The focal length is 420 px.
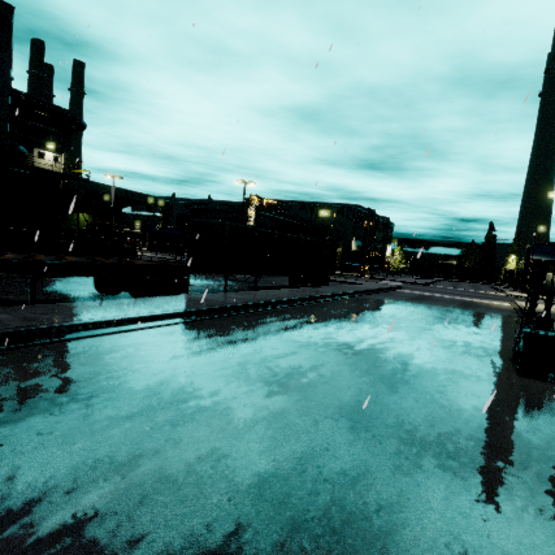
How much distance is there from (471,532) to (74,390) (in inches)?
231

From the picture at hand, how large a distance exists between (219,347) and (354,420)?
4.82 meters

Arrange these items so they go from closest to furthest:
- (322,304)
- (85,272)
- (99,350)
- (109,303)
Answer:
(99,350) < (109,303) < (85,272) < (322,304)

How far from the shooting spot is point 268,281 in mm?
35419

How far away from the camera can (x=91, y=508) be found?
389 cm

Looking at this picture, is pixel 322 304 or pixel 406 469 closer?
pixel 406 469

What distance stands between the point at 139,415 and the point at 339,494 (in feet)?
10.2

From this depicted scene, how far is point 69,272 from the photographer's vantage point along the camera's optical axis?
50.1ft

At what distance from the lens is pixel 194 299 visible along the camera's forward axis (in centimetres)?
1685

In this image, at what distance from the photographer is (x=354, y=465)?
4887 mm

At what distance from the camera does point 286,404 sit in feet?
22.3

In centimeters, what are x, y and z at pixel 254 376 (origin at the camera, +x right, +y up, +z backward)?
(-42, -197, -822)

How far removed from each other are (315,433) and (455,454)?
1.94 metres

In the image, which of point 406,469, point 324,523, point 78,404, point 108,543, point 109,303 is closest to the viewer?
point 108,543

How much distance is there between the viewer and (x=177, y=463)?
4.75m

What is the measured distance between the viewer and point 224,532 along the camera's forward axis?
3.62 meters

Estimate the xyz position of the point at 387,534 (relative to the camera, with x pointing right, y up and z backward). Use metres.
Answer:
(1.02, -2.38, -3.65)

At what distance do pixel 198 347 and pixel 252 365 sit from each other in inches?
72.3

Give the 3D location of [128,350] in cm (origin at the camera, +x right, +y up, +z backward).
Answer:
(-318, -162, -944)

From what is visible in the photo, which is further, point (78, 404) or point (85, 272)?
point (85, 272)

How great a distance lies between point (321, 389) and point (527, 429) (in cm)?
357

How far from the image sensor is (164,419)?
5.93 m

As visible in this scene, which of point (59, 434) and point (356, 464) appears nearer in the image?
point (356, 464)
